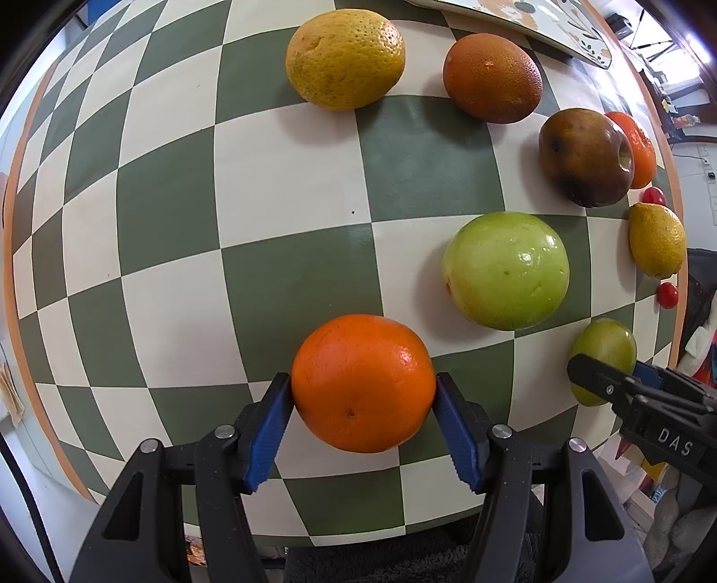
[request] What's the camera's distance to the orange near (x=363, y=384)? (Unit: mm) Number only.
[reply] 95
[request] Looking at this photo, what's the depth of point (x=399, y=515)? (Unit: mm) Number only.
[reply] 147
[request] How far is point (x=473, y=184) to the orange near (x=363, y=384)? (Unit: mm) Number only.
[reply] 103
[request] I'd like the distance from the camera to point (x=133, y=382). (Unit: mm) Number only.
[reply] 117
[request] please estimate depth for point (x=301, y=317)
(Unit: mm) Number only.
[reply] 120
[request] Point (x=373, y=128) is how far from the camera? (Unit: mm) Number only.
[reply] 108
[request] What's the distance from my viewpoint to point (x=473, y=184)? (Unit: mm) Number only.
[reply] 115
